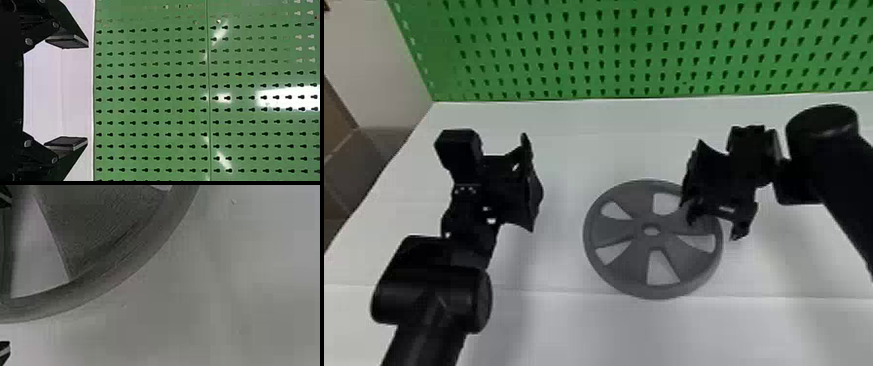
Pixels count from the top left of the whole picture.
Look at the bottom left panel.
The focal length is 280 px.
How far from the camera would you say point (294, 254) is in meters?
0.224

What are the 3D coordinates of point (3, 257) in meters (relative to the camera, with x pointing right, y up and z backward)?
(-0.125, 0.015, -0.212)

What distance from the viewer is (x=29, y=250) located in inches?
8.49

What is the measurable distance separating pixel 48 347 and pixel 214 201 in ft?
0.570

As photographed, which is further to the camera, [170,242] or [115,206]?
[170,242]

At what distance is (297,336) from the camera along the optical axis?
221 millimetres

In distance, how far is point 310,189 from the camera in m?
0.227

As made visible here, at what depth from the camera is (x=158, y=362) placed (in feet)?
0.711

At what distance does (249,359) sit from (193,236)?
0.335 feet

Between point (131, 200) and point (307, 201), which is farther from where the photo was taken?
point (307, 201)

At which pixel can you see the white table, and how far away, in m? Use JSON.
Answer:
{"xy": [278, 311], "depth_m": 0.222}

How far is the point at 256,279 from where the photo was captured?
22.2cm

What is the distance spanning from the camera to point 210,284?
221 millimetres

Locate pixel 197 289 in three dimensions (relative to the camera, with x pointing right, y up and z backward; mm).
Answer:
(28, -11, -221)

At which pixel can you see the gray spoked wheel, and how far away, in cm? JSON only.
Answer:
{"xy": [97, 207], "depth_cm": 20.2}

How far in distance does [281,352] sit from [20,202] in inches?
9.21

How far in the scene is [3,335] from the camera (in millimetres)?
215

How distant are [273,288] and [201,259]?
0.058m
